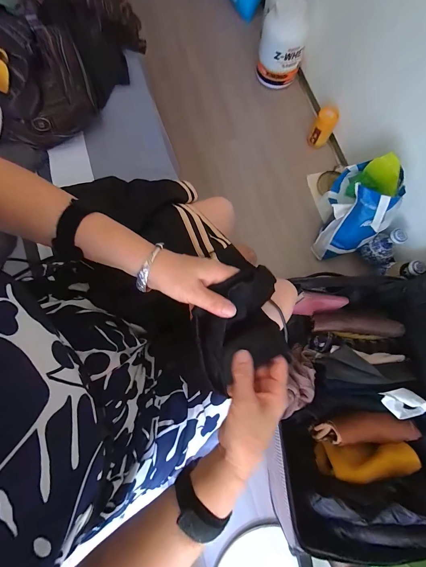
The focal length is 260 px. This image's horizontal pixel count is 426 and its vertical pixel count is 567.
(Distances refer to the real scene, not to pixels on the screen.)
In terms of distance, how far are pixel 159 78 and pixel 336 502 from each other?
1.653 metres

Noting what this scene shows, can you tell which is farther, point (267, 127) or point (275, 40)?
point (267, 127)

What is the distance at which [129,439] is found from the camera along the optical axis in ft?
1.080

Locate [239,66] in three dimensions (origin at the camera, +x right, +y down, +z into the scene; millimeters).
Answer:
(128, -1037, 1253)

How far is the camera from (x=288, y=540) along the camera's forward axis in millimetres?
649

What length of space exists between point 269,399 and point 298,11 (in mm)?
1496

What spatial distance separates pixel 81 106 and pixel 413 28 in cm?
173.3

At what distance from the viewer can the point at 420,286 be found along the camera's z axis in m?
0.793

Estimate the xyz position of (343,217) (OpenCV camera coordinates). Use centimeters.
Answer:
(44.0, -22.2, 88.5)

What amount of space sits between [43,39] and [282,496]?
1252 millimetres

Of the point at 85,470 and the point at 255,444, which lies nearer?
the point at 85,470

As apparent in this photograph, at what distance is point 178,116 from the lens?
4.509ft

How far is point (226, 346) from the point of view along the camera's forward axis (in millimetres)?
328

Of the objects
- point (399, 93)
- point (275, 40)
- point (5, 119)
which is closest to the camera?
point (5, 119)

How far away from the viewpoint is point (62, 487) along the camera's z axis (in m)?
0.176

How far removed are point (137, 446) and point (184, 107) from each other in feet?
4.907

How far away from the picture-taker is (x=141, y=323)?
17.05 inches

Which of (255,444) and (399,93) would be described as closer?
(255,444)

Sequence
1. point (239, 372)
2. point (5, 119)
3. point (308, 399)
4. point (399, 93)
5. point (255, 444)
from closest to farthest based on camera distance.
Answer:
1. point (255, 444)
2. point (239, 372)
3. point (5, 119)
4. point (308, 399)
5. point (399, 93)

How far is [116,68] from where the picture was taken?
2.394 ft

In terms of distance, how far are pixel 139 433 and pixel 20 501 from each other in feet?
0.672

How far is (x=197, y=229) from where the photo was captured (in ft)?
1.504

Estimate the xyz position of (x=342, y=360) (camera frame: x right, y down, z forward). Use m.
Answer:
(0.391, 0.231, 0.790)
